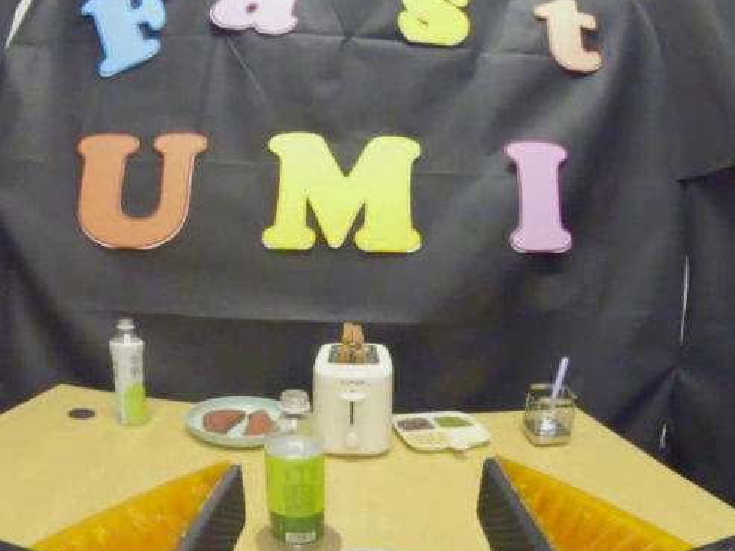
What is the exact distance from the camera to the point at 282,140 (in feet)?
3.398

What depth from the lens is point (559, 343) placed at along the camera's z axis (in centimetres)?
107.3

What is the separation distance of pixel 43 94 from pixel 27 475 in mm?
1017

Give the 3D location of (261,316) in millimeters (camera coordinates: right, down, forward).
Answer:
(-228, 101, 1016)

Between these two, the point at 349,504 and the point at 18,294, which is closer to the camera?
the point at 349,504

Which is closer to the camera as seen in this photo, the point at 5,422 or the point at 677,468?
the point at 5,422

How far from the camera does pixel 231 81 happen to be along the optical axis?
101.8cm

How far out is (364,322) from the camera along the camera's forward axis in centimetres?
103.5

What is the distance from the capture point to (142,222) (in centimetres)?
98.8

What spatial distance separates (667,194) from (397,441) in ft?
3.180

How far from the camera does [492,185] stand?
3.488 ft

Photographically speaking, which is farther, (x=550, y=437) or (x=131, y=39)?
(x=131, y=39)

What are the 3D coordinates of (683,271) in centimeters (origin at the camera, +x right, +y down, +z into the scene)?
(82.6, -0.9, 106.0)

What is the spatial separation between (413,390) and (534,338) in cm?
31.4

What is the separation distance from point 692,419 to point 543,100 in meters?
1.013

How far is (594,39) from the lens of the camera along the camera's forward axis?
107.6cm

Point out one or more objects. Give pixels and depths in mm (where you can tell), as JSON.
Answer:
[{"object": "plate", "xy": [234, 423], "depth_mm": 795}, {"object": "small tray", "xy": [442, 431], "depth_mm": 803}, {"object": "wooden table", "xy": [2, 484], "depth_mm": 430}, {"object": "white toaster", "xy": [355, 398], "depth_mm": 709}, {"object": "glass", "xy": [547, 414]}, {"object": "green juice bottle", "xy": [295, 487], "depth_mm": 443}]

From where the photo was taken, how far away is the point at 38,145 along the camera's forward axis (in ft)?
3.044
